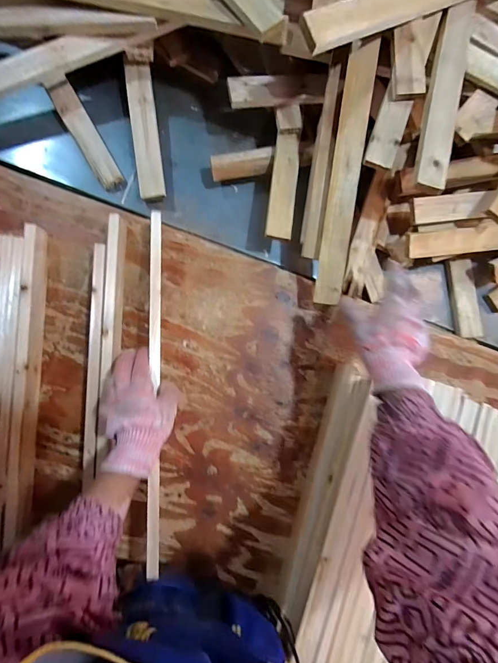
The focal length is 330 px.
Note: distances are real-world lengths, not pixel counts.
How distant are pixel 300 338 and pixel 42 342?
40.2cm

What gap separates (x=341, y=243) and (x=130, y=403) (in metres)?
0.38

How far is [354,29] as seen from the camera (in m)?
0.40

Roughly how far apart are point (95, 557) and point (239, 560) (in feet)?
0.90

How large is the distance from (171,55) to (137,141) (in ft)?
0.54

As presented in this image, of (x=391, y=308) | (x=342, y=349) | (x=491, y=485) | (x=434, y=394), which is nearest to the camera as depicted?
(x=491, y=485)

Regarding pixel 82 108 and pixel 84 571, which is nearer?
pixel 84 571

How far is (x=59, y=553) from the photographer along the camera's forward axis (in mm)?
305

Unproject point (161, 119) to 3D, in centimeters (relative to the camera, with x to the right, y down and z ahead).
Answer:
(-15.1, -36.8, 57.4)

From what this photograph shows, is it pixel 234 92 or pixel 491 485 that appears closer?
pixel 491 485

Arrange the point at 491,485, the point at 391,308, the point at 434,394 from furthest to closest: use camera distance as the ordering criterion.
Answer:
the point at 434,394
the point at 391,308
the point at 491,485

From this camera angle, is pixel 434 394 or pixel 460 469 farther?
pixel 434 394

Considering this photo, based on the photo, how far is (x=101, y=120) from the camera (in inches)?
22.37

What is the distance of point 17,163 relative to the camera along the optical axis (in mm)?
547

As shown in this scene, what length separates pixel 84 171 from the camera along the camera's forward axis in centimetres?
55.2

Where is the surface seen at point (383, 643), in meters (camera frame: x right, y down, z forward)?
(0.111, 0.258, 0.278)

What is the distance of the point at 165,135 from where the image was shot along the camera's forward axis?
580 mm

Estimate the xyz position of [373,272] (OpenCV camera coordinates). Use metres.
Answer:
(0.201, -0.096, 0.535)

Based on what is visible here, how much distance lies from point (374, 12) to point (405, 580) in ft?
2.05

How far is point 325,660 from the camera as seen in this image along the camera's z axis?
1.459 feet

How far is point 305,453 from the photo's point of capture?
54.3 centimetres

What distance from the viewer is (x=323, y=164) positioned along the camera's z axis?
497 millimetres

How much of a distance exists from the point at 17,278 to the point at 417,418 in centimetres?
55.5
